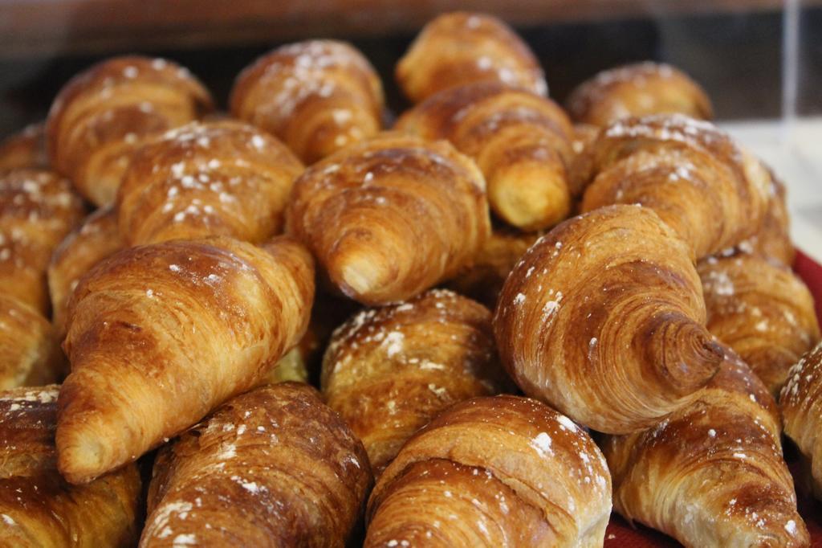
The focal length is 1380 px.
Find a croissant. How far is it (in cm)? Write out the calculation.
Position in the image: (172, 341)
Edges: (57, 435), (299, 244)
Size in pixels = sqrt((299 - 57)**2 + (435 - 244)**2) = 308 px
Physical size ~ 11.0 cm
Distance = focal length * physical size / size in pixels = 1380 * 11.0 / 308 = 49.3 cm
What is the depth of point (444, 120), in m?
0.66
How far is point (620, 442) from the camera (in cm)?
52.1
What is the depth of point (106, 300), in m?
0.50
